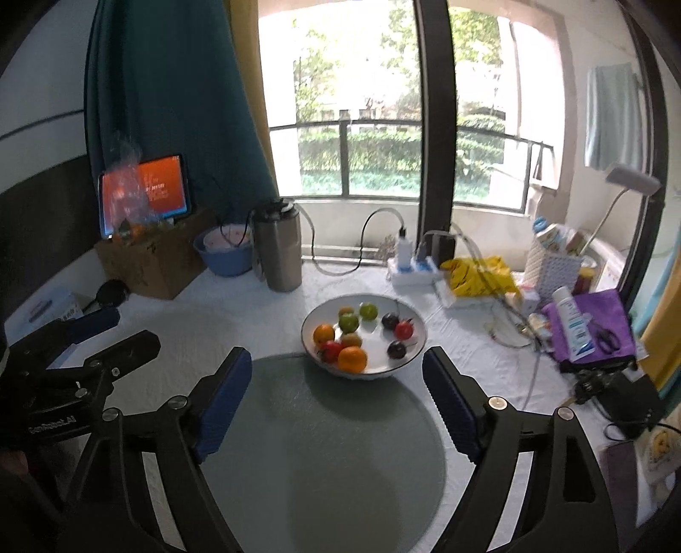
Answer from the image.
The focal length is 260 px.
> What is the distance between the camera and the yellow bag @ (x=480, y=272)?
Around 404 millimetres
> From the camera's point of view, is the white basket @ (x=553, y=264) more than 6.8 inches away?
Yes
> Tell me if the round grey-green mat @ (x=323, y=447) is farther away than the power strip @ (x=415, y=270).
No
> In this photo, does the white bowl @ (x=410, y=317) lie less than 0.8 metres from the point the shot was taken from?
Yes
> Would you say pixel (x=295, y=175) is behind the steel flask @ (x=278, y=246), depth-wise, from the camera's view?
Yes
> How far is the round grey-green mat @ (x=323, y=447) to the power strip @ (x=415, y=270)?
Around 374 millimetres
